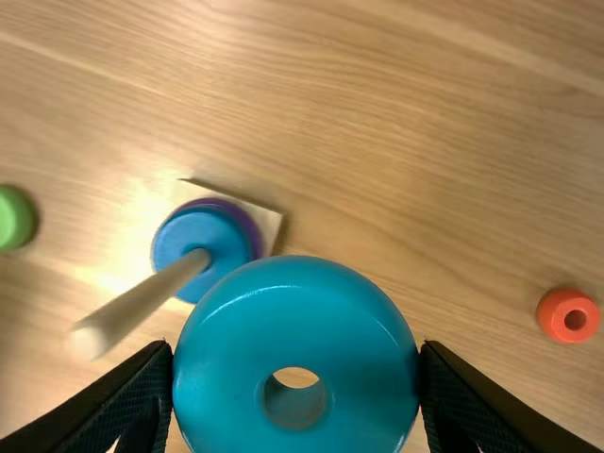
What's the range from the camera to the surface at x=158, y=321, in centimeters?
31 cm.
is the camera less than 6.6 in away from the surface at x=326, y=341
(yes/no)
Yes.
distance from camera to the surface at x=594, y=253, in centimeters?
30 cm.
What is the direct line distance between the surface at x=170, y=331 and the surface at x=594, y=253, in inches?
14 in.
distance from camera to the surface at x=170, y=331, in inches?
12 in.
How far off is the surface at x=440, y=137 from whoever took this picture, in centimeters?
28 cm.
